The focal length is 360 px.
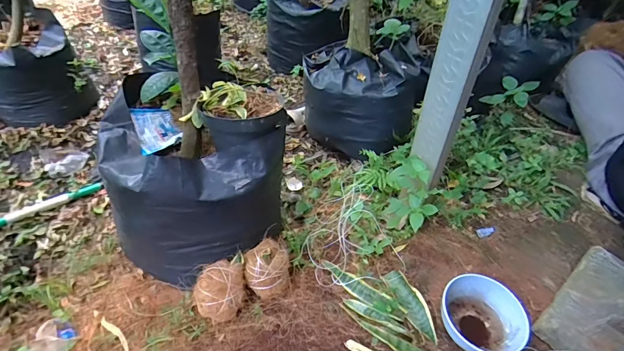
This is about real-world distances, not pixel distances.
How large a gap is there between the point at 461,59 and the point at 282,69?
923 mm

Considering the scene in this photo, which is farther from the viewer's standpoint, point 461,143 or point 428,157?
point 461,143

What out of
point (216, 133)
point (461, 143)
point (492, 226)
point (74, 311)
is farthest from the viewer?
point (461, 143)

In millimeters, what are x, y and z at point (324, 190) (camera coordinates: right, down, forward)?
(33, 41, 982)

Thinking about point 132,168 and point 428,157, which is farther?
point 428,157

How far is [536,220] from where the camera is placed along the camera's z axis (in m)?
0.959

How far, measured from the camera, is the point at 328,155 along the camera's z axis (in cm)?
107.7

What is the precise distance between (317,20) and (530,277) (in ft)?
3.493

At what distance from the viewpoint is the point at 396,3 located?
147.3 centimetres

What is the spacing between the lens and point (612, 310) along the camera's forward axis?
670mm

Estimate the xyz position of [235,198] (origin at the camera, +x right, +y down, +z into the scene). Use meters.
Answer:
(-0.130, 0.039, 0.609)

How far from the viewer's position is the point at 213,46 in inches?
51.23

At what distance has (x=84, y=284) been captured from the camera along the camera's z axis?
0.715 meters

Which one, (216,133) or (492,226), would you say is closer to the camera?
(216,133)

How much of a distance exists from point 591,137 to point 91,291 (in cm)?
144.7

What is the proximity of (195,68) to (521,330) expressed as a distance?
732 millimetres

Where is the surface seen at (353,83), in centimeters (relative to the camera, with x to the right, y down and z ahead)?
(11.1, -24.3, 95.5)

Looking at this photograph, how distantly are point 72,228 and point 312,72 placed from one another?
0.721 meters

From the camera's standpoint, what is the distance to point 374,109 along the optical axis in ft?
3.168

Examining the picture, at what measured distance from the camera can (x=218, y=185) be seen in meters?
0.599

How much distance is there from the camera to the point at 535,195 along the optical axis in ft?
3.338

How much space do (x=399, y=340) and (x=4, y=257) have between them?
82.2 cm

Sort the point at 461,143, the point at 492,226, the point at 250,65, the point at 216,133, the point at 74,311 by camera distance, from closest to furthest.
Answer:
the point at 216,133 → the point at 74,311 → the point at 492,226 → the point at 461,143 → the point at 250,65
